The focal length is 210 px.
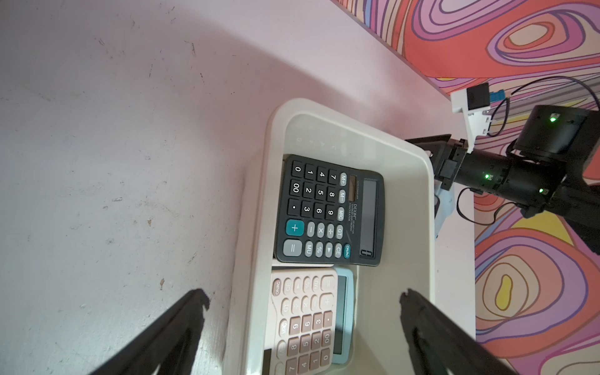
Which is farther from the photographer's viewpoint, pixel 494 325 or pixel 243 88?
pixel 494 325

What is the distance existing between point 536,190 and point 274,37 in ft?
1.416

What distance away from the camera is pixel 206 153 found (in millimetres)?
256

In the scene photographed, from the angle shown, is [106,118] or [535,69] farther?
[535,69]

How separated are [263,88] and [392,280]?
0.301 metres

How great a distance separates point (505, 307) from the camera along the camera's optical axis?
0.599m

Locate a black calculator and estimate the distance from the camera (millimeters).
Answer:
(327, 208), 263 millimeters

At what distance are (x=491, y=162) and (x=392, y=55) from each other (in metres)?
0.303

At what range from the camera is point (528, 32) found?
45.1cm

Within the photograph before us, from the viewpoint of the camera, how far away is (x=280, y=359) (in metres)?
0.239

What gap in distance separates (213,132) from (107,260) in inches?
6.39

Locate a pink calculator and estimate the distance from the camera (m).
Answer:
(305, 322), 0.259 m

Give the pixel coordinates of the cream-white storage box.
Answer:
(256,246)

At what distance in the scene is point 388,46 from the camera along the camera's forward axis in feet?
1.632

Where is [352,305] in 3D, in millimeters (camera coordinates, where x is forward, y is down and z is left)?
(299, 161, -73)

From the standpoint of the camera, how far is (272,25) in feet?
1.048

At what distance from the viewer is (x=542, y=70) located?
535 mm

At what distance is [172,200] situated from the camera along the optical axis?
23.4 centimetres

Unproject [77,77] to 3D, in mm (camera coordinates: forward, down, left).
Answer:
(202, -97, 215)

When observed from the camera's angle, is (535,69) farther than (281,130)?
Yes
